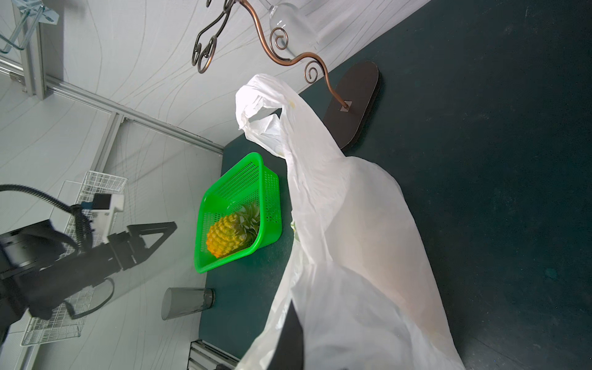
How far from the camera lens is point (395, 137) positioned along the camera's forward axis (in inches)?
16.59

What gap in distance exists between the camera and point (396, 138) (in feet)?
1.372

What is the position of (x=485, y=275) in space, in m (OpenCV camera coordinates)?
(0.247, 0.120, 0.281)

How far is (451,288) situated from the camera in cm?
30.2

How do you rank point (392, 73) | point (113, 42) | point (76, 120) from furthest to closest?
point (76, 120), point (113, 42), point (392, 73)

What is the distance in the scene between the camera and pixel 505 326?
0.257 m

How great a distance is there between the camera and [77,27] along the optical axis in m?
0.504

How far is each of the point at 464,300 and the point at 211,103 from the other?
0.829m

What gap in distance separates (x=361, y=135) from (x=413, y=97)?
122mm

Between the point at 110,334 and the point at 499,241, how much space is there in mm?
982

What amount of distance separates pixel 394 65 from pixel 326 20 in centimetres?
19.8

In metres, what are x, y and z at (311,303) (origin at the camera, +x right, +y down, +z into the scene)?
(0.004, 0.047, 0.085)

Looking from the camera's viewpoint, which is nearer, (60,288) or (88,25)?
(60,288)

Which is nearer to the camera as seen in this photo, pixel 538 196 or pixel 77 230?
pixel 538 196

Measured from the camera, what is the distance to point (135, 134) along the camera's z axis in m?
0.772

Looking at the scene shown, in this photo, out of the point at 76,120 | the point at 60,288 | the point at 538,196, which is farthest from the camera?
the point at 76,120

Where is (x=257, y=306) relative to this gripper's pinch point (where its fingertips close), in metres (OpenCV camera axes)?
(-0.123, 0.267, 0.469)

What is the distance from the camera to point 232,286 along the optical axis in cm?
66.8

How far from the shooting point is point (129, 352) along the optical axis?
64.6cm

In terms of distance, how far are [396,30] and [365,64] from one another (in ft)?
0.326

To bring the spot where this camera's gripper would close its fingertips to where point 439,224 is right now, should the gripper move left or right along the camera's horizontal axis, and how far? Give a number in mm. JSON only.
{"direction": "right", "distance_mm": 217}

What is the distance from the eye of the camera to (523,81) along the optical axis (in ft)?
1.010

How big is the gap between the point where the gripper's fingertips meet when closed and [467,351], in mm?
322

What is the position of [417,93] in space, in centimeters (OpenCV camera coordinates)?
(22.9, -16.3, 41.5)

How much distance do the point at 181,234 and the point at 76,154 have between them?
1.290 feet

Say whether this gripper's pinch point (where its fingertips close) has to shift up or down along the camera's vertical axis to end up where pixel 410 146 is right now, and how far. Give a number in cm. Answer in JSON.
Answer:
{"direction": "up", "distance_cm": 11.1}
